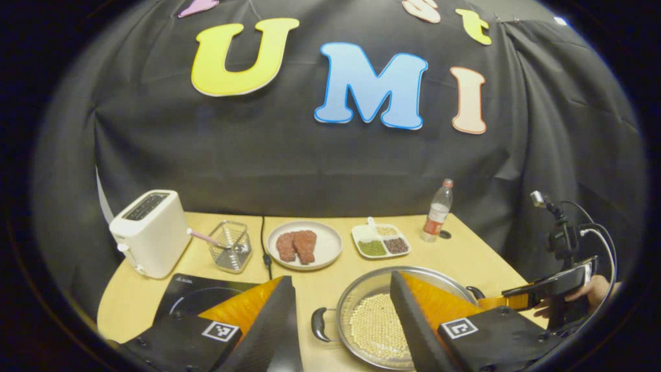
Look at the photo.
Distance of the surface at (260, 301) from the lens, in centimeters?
10.3 cm
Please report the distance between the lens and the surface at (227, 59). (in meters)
0.473 m
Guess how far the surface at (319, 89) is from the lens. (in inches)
21.5 in
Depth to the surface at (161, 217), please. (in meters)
0.372 m
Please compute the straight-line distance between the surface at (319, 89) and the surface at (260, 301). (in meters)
0.598 m
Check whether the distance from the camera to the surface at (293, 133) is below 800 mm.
yes
